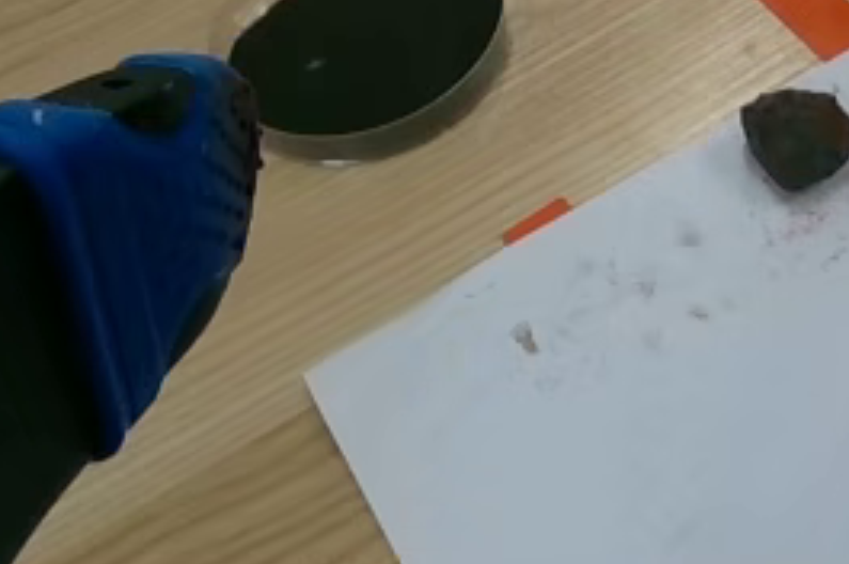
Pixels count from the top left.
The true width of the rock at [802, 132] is 2.5 cm.
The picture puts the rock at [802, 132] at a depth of 32.1 cm.
